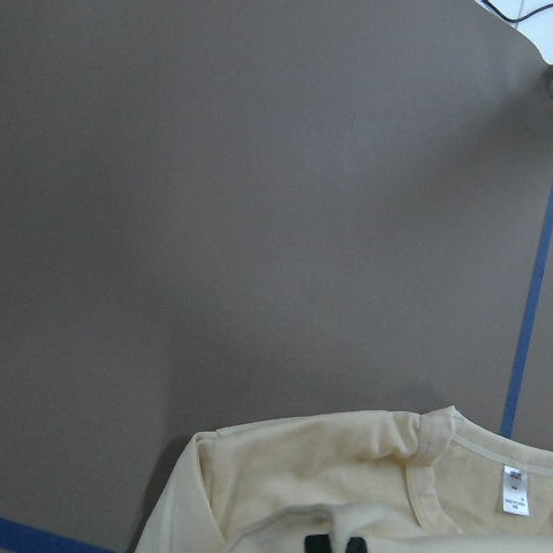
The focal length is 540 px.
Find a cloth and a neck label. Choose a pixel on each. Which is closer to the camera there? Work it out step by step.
Cloth: pixel (391, 478), depth ≈ 28.9 cm
Neck label: pixel (513, 478), depth ≈ 32.7 cm
Depths: 28.9 < 32.7
Closer to the camera: cloth
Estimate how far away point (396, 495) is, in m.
0.288
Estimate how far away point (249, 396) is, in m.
0.261
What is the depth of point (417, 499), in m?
0.293
